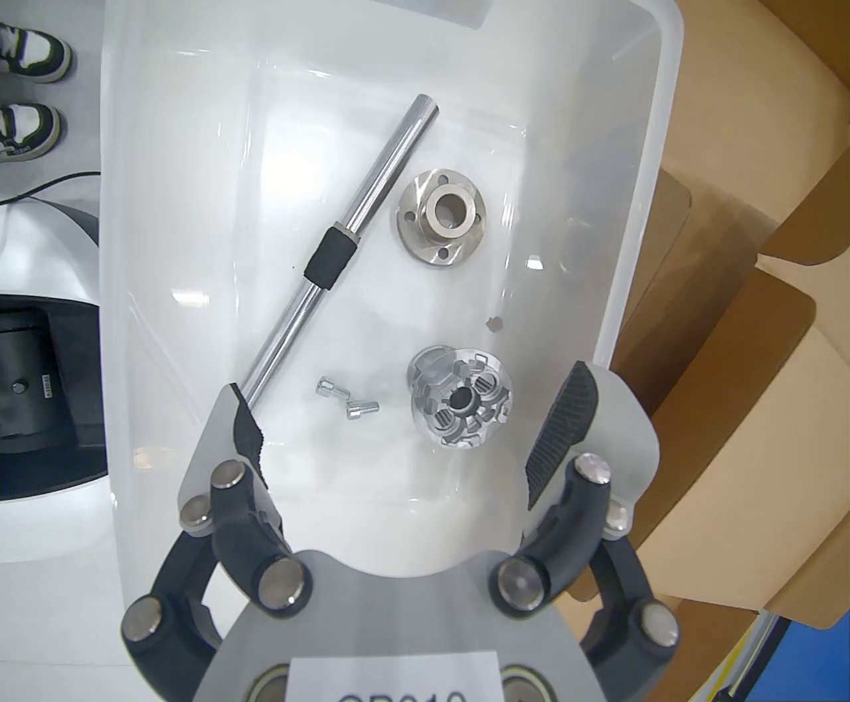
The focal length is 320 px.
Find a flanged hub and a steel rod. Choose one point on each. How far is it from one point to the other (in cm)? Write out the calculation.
Flanged hub: at (441, 217), depth ≈ 19.5 cm
Steel rod: at (372, 179), depth ≈ 19.4 cm
Gap across the image ≈ 4.8 cm
Depth gap = 19.5 − 19.4 = 0.1 cm
Straight-line distance = √(gap across the image² + depth gap²) = √(4.8² + 0.1²) = 4.8 cm
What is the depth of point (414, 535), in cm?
25.2
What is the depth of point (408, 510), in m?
0.246
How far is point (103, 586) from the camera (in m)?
0.703
